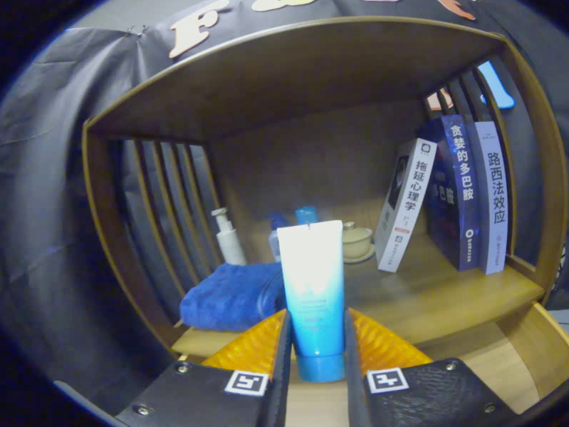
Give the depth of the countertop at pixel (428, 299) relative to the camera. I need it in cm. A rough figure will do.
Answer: 28 cm
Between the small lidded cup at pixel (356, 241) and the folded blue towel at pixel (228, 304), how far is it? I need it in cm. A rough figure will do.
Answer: 26 cm
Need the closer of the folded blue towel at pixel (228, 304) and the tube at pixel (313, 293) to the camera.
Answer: the tube
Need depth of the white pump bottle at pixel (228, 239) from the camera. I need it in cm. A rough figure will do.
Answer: 44 cm
